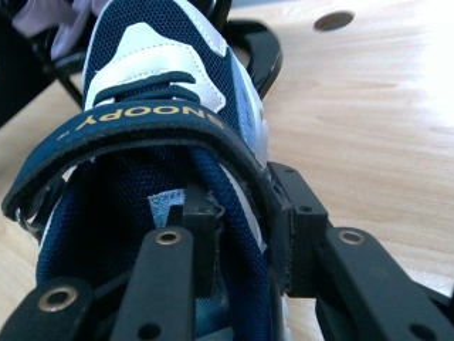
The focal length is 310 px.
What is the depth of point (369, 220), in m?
0.21
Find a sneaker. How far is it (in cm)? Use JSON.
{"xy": [168, 128], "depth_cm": 8.2}
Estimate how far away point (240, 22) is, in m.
0.46
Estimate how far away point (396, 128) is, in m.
0.25
